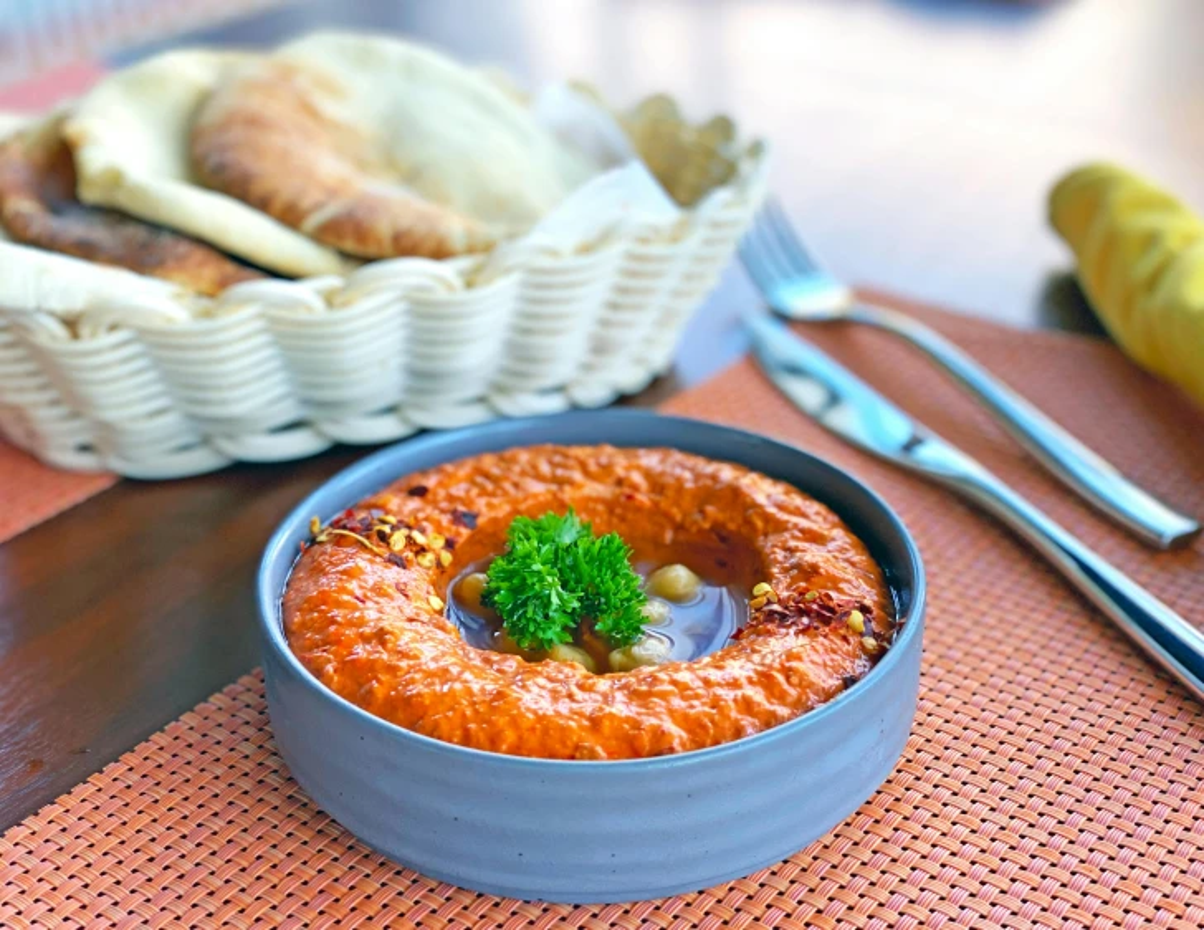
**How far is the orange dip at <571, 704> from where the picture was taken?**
Approx. 434 mm

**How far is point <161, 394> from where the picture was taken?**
Approx. 568 mm

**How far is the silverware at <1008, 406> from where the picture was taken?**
Approx. 621 mm

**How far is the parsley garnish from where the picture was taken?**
Approx. 470 mm

